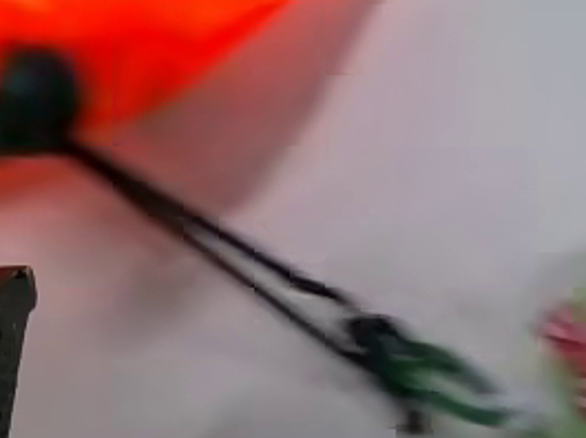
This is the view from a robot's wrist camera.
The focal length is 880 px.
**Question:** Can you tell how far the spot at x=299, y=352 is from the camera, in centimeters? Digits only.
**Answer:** 15.1

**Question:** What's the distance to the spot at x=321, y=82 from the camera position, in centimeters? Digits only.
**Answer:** 21.6

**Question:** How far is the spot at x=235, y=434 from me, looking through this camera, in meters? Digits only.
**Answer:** 0.138

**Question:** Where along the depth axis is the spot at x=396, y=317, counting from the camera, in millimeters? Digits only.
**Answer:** 161

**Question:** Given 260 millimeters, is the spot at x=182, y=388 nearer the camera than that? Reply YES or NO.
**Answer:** YES.

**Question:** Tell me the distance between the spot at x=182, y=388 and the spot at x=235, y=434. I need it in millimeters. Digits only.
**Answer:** 12

